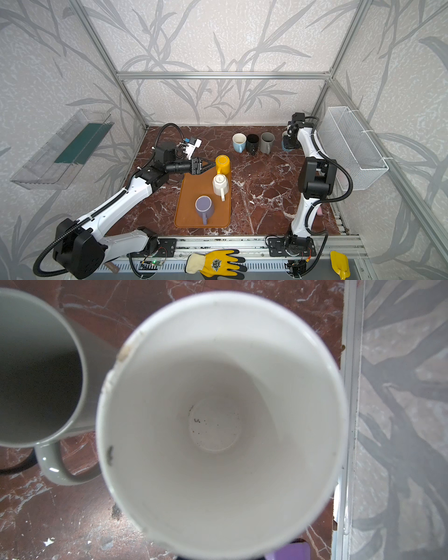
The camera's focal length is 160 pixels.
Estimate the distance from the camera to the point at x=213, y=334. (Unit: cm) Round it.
about 6 cm
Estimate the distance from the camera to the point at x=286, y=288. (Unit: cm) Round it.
about 20 cm
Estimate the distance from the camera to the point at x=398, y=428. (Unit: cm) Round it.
about 22 cm
